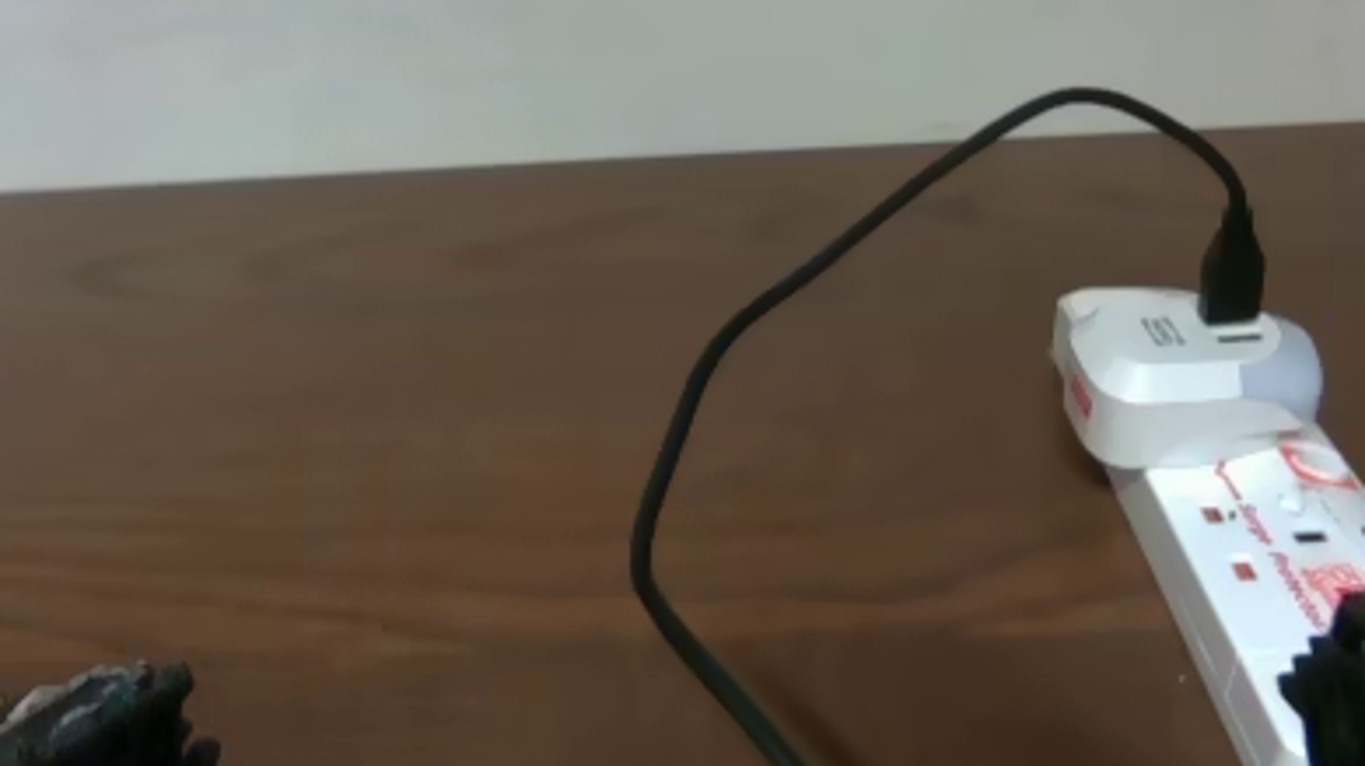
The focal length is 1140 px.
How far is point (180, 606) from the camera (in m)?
0.345
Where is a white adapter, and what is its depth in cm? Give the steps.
Pixel: (1188, 393)
Edges: (1158, 579), (1358, 479)
Size in pixels = √((1358 − 1158)² + (579 − 479)²) = 224 px
True size ≈ 6.5 cm
Depth = focal length × true size / size in pixels = 1140 × 6.5 / 224 = 33.1 cm
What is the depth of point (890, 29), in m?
0.576
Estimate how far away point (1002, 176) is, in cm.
57.8
